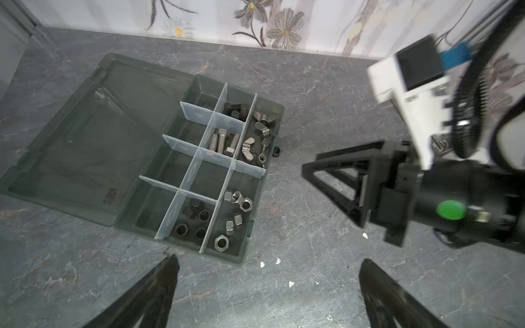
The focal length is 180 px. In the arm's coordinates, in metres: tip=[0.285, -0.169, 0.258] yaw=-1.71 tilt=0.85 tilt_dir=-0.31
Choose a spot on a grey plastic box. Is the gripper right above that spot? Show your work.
Grey plastic box: pixel (119, 163)
Where the gripper would land: (239, 247)
Error right in the image ≈ -0.226 m
Error up in the image ≈ 0.136 m
Image right, in the arm's axes = (cos(yaw), sin(yaw)) = (cos(-1.71), sin(-1.71)) = (-0.139, -0.990)
Image up, in the arm's axes = (-sin(yaw), cos(yaw)) = (0.990, -0.139)
Move = error right · image right + error up · image up = -0.226 · (-0.139, -0.990) + 0.136 · (0.990, -0.139) = (0.166, 0.205) m
Goal = tip + move = (0.285, -0.169) + (0.166, 0.205) = (0.451, 0.036) m
Distance to move = √(0.166² + 0.205²) = 0.264 m
Lined up (within 0.02 m)? 0.264 ≥ 0.02, so no
